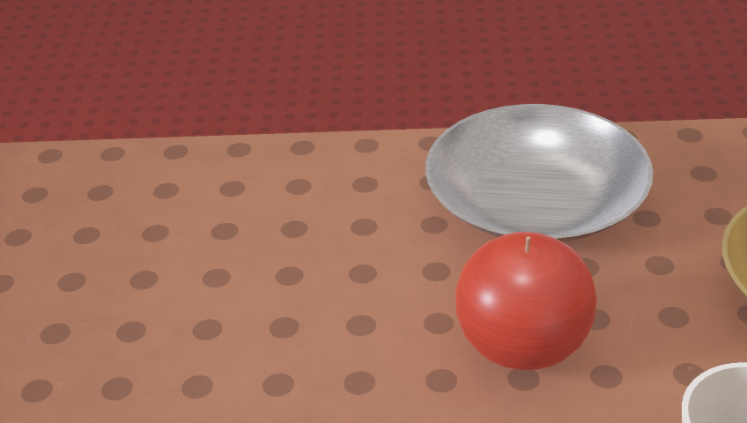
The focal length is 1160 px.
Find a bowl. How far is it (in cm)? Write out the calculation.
Location: (539, 171)
Endpoints: (425, 162), (652, 181)
Span in pixels = √((652 - 425)² + (181 - 162)²) = 228 px
True span ≈ 15.7 cm
Depth = focal length × true span / span in pixels = 1160 × 15.7 / 228 = 79.9 cm
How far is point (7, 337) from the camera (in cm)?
74.8
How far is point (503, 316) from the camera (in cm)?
65.8
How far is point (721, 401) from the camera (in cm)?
59.4
